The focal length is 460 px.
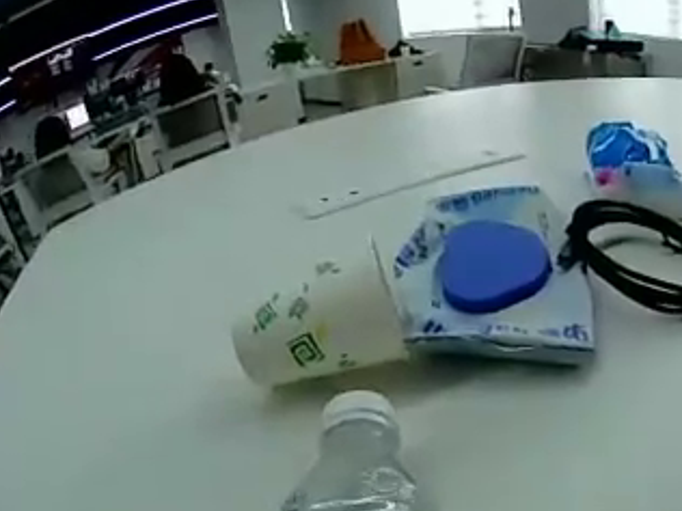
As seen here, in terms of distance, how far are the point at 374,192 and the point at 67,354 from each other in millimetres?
371

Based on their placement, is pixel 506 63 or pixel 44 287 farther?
pixel 506 63

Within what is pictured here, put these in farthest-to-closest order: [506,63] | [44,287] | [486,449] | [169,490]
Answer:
1. [506,63]
2. [44,287]
3. [169,490]
4. [486,449]

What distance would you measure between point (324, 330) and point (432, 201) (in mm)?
225

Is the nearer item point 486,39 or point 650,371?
point 650,371

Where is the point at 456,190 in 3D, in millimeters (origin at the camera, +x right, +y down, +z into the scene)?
(123, -73, 482)

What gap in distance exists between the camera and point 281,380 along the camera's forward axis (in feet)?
0.791

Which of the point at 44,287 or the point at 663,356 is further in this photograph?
the point at 44,287

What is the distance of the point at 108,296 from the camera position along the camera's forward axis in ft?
1.506

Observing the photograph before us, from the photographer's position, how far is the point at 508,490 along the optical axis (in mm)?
166

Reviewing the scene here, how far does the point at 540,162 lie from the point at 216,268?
40.0 centimetres

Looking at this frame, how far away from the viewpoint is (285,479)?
20.2 cm

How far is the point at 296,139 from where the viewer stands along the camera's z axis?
0.921 m

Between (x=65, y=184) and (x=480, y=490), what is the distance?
315.8cm

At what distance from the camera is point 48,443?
0.882 feet

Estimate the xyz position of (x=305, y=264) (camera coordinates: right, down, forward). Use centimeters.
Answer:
(-3.1, 0.7, 39.9)

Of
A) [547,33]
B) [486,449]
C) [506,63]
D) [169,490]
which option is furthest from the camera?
[547,33]

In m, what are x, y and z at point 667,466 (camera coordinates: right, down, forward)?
(0.146, 0.091, 0.149)

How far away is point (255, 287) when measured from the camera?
0.383 metres

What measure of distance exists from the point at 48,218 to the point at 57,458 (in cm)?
284.4

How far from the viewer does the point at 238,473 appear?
0.696 feet

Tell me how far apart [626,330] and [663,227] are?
130 mm

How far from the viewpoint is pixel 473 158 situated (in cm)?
57.2
